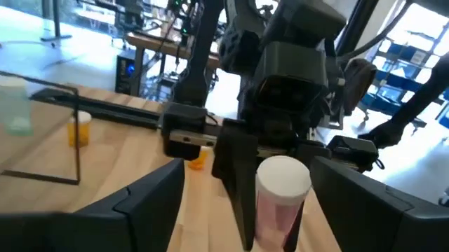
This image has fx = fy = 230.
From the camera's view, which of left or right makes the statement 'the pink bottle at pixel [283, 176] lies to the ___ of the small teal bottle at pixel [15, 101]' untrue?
left

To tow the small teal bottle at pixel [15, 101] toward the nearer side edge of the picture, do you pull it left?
yes

